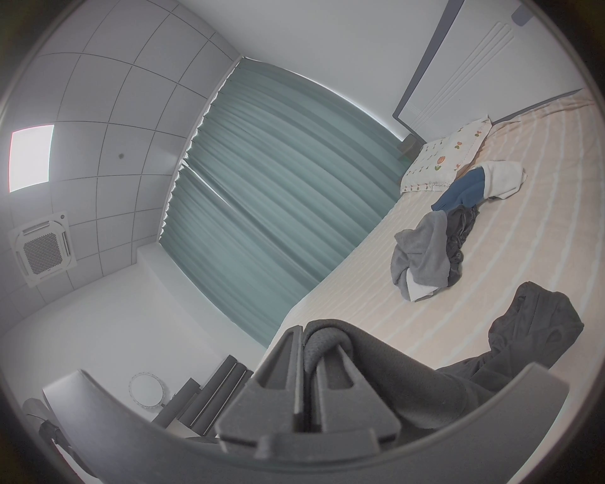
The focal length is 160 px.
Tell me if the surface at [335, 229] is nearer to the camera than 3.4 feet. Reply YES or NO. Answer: NO
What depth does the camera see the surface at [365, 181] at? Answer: The depth is 4.8 feet.
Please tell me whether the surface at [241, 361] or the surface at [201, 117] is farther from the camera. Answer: The surface at [241, 361], by depth.
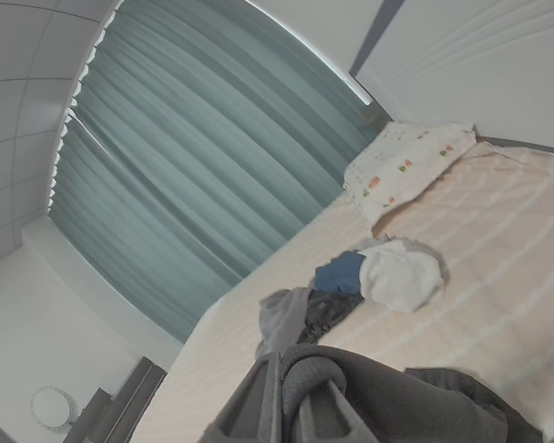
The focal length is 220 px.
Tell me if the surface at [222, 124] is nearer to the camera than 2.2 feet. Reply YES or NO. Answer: NO
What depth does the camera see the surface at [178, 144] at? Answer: The depth is 5.4 feet.
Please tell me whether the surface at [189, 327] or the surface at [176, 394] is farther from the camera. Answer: The surface at [189, 327], by depth.
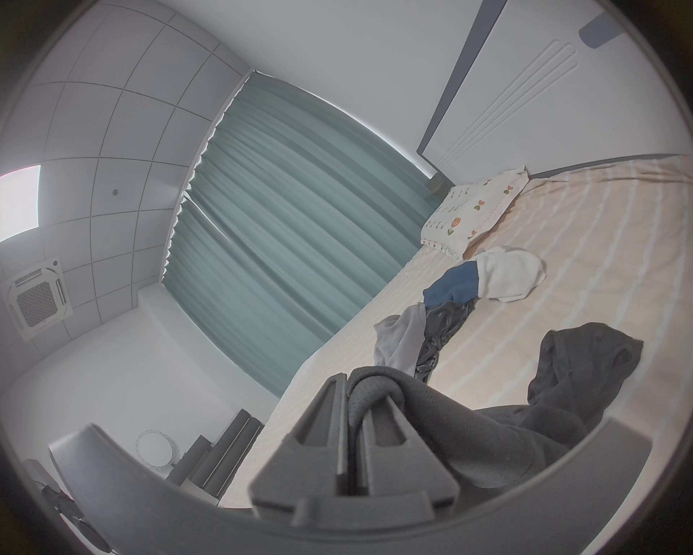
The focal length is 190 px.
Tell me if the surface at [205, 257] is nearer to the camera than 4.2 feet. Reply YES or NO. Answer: NO
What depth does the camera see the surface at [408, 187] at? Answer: The depth is 4.7 feet.
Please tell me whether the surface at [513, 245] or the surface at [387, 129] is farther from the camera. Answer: The surface at [387, 129], by depth.
